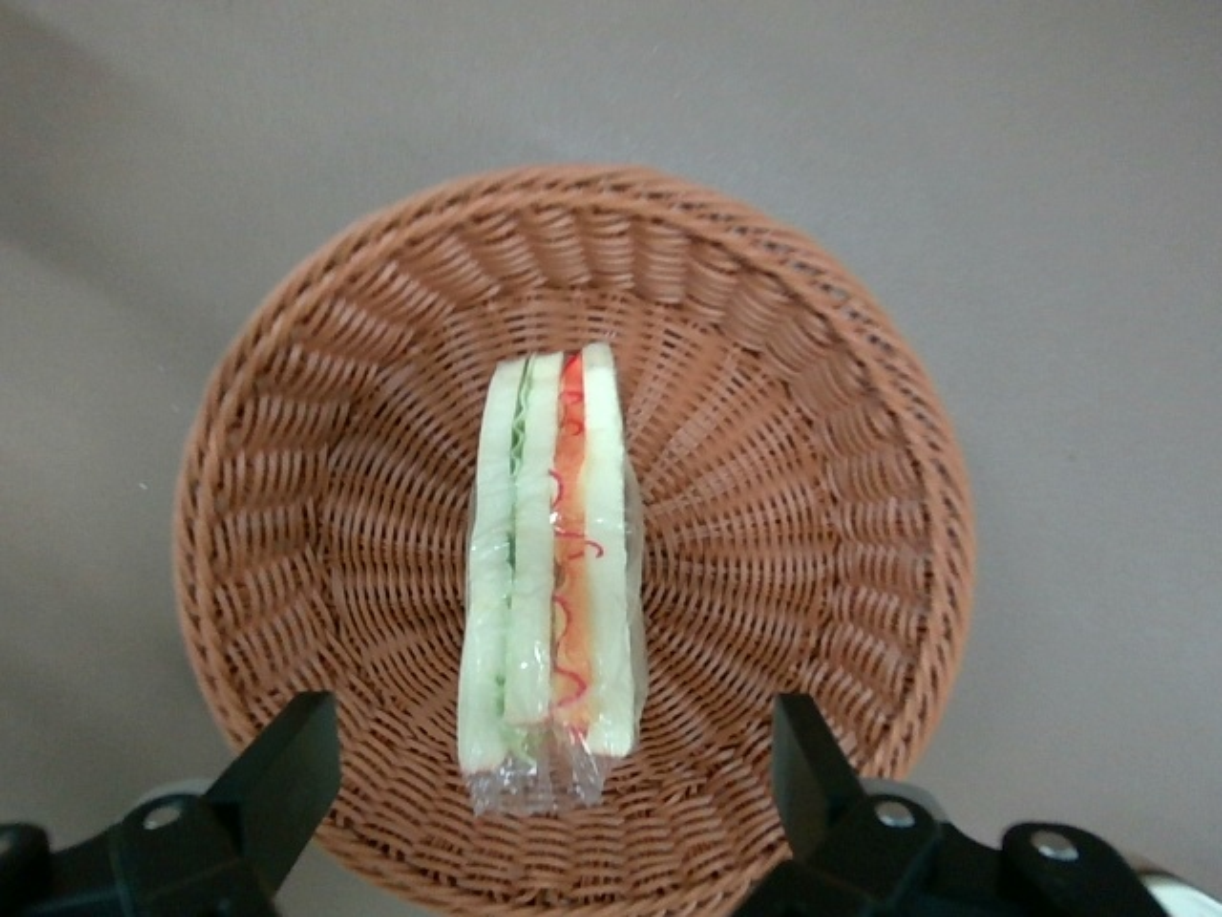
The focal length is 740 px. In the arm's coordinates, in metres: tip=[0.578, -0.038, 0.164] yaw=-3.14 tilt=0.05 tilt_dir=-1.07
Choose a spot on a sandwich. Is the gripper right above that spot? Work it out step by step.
Sandwich: at (550, 575)
Where the gripper would land: (576, 630)
Gap right in the picture ≈ -0.008 m
Gap up in the picture ≈ 0.013 m
Picture right, in the arm's axes = (cos(yaw), sin(yaw)) = (cos(-3.14), sin(-3.14)) = (-1.000, -0.002)
Picture up, in the arm's axes = (-sin(yaw), cos(yaw)) = (0.002, -1.000)
Move = gap right × picture right + gap up × picture up = -0.008 × (-1.000, -0.002) + 0.013 × (0.002, -1.000) = (0.008, -0.013) m
Target = tip + move = (0.578, -0.038) + (0.008, -0.013) = (0.586, -0.051) m
Length of the move = √(0.008² + (-0.013)²) = 0.015 m
Lined up (within 0.02 m)? 0.015 < 0.02, so yes
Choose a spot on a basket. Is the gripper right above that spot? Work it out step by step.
Basket: at (820, 381)
Where the gripper would land: (576, 630)
Gap right in the picture ≈ 0.088 m
Gap up in the picture ≈ 0.070 m
Picture right, in the arm's axes = (cos(yaw), sin(yaw)) = (cos(-3.14), sin(-3.14)) = (-1.000, -0.002)
Picture up, in the arm's axes = (-sin(yaw), cos(yaw)) = (0.002, -1.000)
Move = gap right × picture right + gap up × picture up = 0.088 × (-1.000, -0.002) + 0.070 × (0.002, -1.000) = (-0.088, -0.070) m
Target = tip + move = (0.578, -0.038) + (-0.088, -0.070) = (0.490, -0.108) m
Length of the move = √((-0.088)² + (-0.070)²) = 0.112 m
Lined up (within 0.02 m)? 0.112 ≥ 0.02, so no
